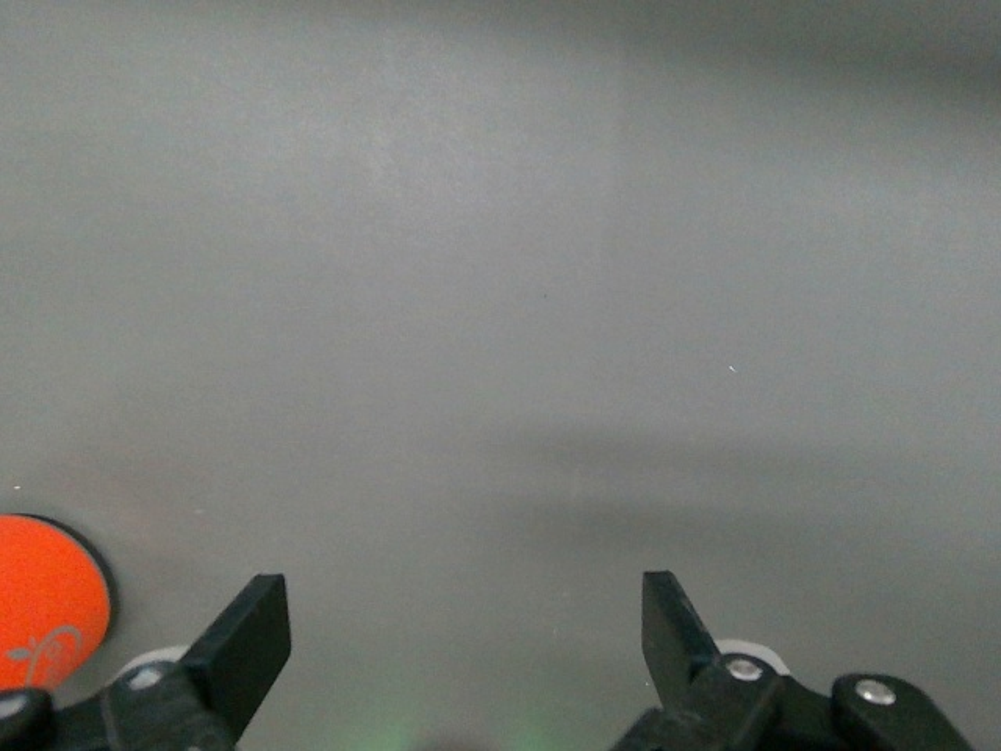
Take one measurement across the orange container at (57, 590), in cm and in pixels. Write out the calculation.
Real size ≈ 15.0 cm
Opposite edges: (57, 523), (57, 684)
Apparent size = 684 - 523 = 161 px
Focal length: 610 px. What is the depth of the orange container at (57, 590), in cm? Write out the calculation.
Distance = focal length × real size / apparent size = 610 × 15.0 / 161 = 56.8 cm
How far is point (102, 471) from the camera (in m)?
0.613
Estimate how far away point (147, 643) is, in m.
0.649
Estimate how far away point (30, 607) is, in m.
0.535
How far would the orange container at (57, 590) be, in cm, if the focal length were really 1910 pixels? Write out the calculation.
Distance = focal length × real size / apparent size = 1910 × 15.0 / 161 = 178.0 cm
